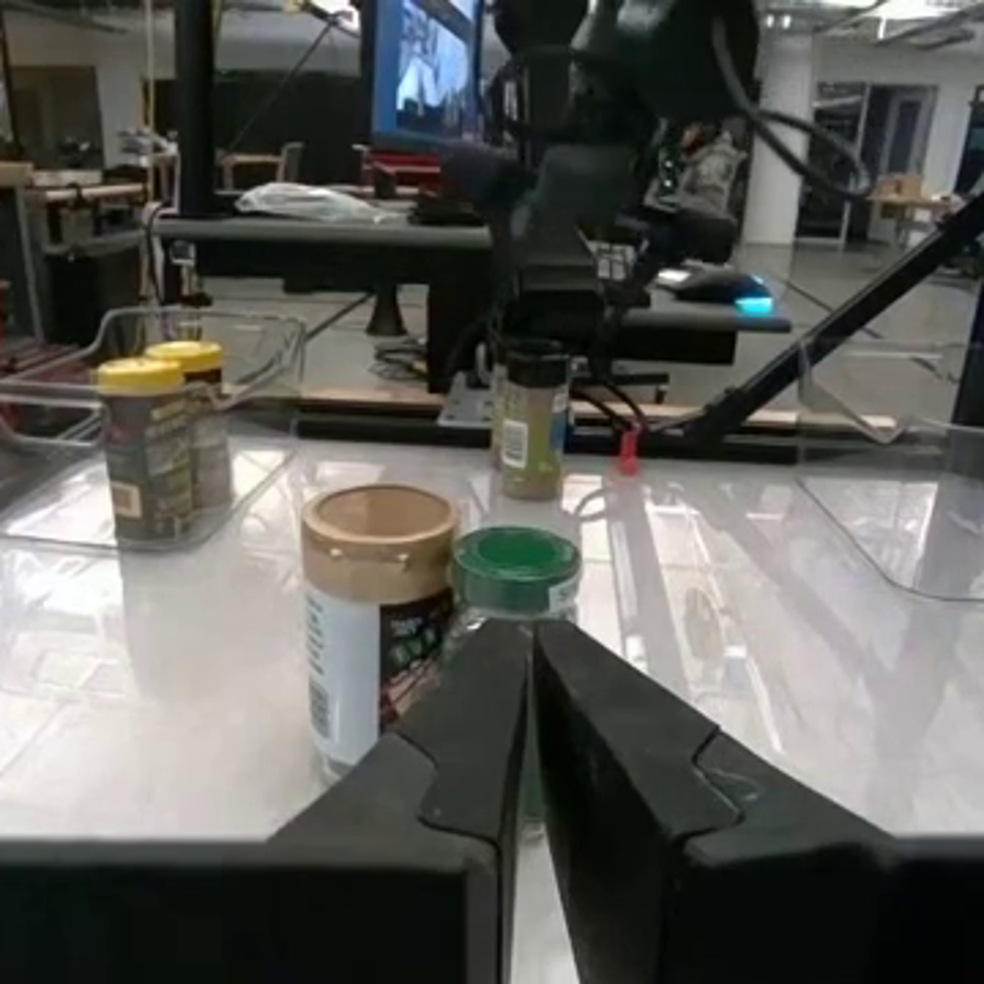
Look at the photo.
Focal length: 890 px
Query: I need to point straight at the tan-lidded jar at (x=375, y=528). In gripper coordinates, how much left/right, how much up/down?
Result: Aligning the claw with the tan-lidded jar at (x=375, y=528) in the end effector's frame takes 1.4 inches left and 2.5 inches down.
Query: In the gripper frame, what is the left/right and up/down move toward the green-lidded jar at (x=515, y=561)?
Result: Move the gripper 0.4 inches right and 2.4 inches down.
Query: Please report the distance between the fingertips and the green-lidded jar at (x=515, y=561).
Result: It's 7.1 inches.
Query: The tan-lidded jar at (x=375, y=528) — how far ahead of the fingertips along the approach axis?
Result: Estimated 7.9 inches.
